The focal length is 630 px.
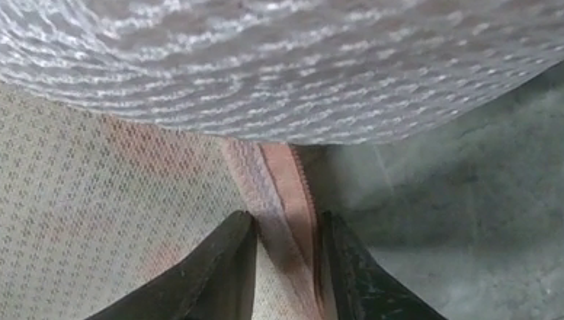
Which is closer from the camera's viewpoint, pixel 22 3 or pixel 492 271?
pixel 22 3

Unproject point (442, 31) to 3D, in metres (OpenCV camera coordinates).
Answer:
(0.017, -0.014, 0.066)

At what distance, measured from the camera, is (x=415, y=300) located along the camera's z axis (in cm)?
9.2

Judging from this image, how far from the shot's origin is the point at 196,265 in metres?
0.107

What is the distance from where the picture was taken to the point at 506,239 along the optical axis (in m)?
0.142

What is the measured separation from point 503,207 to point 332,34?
89 millimetres

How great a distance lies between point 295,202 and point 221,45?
0.256ft

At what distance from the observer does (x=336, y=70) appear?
0.073 meters

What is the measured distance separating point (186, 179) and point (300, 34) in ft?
0.297

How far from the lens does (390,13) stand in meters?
0.062

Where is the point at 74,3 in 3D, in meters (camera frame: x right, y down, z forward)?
(-0.022, -0.017, 0.068)

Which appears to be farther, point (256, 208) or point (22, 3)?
point (256, 208)

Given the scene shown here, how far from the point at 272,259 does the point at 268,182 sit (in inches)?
0.81

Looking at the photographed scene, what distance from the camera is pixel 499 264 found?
5.67 inches

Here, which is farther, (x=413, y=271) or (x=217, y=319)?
(x=413, y=271)

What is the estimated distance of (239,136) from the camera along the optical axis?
9.5 centimetres

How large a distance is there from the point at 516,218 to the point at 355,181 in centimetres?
3.7

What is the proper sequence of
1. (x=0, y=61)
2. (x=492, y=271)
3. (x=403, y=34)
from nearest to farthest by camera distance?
(x=403, y=34), (x=0, y=61), (x=492, y=271)

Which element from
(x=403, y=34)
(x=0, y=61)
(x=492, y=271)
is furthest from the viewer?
(x=492, y=271)

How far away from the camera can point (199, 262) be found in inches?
4.27

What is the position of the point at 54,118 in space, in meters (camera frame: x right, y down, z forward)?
(-0.053, -0.010, 0.150)

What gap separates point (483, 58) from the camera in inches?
3.04

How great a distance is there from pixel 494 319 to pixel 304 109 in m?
0.092
